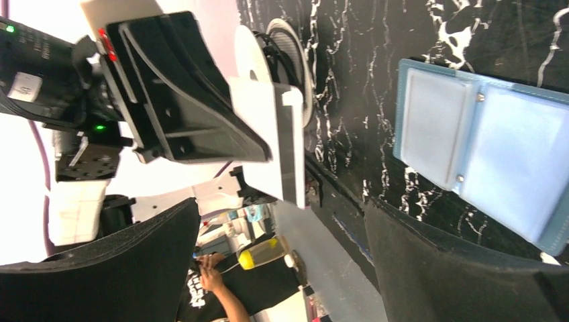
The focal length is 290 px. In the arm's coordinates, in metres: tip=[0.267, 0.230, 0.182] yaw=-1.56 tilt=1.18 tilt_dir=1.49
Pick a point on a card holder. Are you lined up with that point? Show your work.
Card holder: pixel (482, 125)
Spot straight below the gripper: (502, 125)
Error right in the image ≈ -0.011 m
Error up in the image ≈ -0.008 m
Image right, in the arm's axes = (cos(yaw), sin(yaw)) = (cos(-1.56), sin(-1.56)) = (0.011, -1.000)
Image up, in the arm's axes = (-sin(yaw), cos(yaw)) = (1.000, 0.011)
Move = error right × image right + error up × image up = -0.011 × (0.011, -1.000) + (-0.008) × (1.000, 0.011) = (-0.008, 0.011) m
Target = tip + move = (0.267, 0.230) + (-0.008, 0.011) = (0.259, 0.241) m
Length of the move = √((-0.008)² + 0.011²) = 0.014 m
Lined up (within 0.02 m)? 0.014 < 0.02, so yes
